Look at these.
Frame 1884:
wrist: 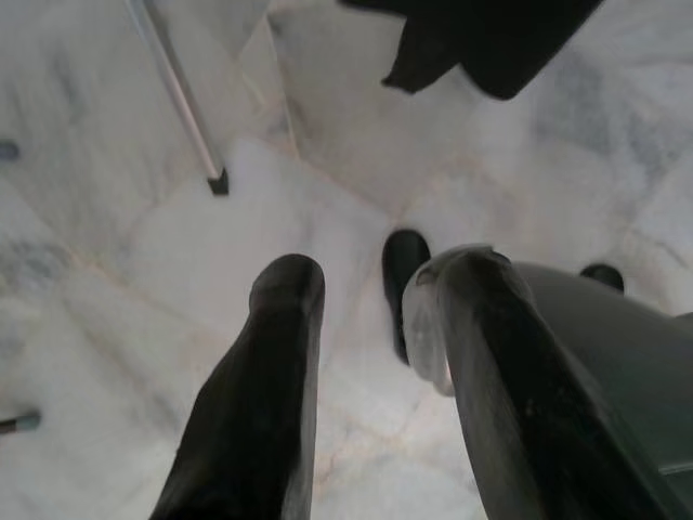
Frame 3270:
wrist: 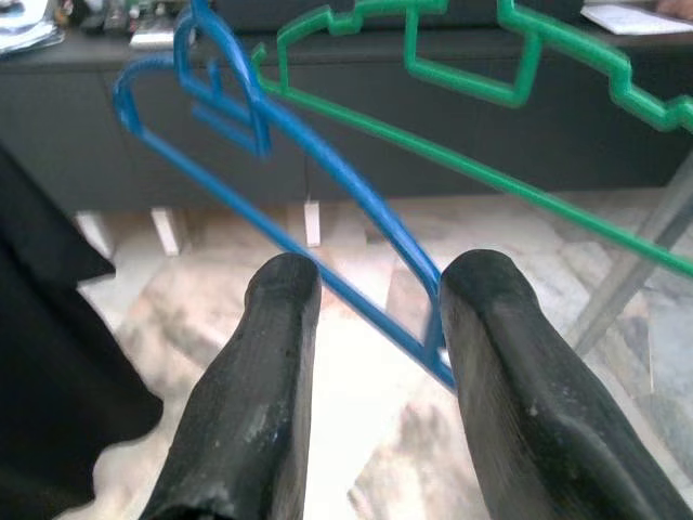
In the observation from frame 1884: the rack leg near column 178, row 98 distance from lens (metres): 0.468
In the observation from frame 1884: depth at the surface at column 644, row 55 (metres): 0.570
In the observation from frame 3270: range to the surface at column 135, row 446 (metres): 0.799
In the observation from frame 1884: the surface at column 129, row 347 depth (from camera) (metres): 0.624
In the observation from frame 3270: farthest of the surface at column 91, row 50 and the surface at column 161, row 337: surface at column 161, row 337
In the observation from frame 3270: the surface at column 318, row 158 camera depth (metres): 0.140
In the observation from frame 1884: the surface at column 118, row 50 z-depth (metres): 0.583
